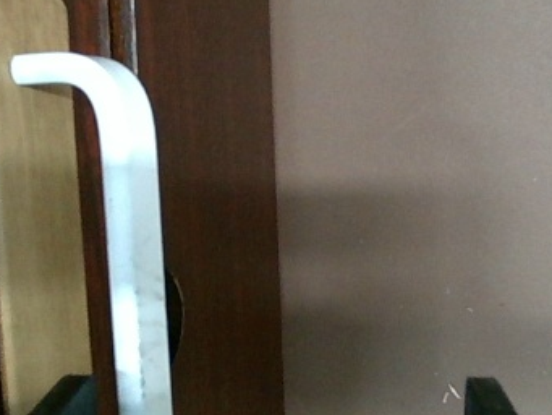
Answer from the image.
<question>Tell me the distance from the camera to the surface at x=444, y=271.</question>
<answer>The camera is 27.3 centimetres from the surface at x=444, y=271.</answer>
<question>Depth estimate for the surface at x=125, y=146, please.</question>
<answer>It's roughly 14.6 centimetres from the lens.</answer>
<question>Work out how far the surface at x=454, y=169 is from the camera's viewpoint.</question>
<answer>Estimated at 26.5 centimetres.</answer>
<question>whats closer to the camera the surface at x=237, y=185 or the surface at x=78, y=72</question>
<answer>The surface at x=78, y=72 sits closer.</answer>
